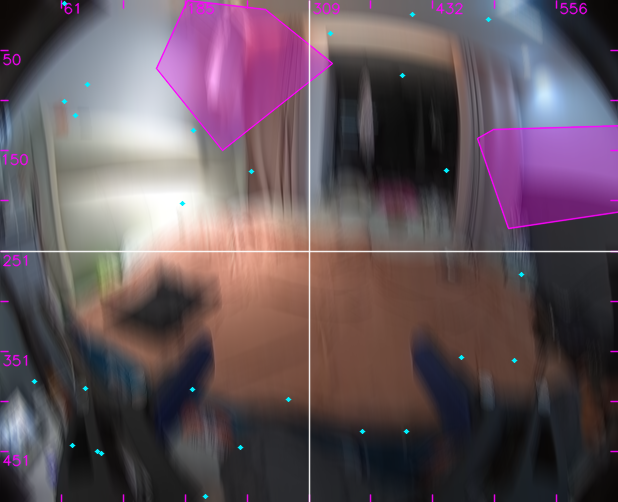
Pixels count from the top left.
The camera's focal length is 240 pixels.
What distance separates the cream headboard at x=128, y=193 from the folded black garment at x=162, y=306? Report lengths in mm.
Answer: Roughly 605 mm in a straight line.
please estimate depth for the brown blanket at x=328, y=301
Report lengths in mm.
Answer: 695 mm or so.
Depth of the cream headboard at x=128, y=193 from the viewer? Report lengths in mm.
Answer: The cream headboard at x=128, y=193 sits about 762 mm away.
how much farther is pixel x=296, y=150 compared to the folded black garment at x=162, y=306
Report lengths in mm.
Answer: Roughly 1174 mm farther from the camera.
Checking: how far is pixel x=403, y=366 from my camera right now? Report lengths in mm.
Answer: Close to 420 mm.
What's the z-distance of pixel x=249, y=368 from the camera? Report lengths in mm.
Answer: It's 402 mm away.
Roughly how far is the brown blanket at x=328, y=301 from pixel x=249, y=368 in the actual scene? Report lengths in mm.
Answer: Just about 348 mm.
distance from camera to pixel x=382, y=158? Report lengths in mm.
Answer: Depth: 2010 mm.
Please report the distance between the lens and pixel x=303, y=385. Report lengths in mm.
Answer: I'd say 370 mm.
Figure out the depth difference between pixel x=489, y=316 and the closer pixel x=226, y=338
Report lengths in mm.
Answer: Something like 118 mm.
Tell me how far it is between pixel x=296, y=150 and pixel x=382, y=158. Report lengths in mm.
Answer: Close to 843 mm.
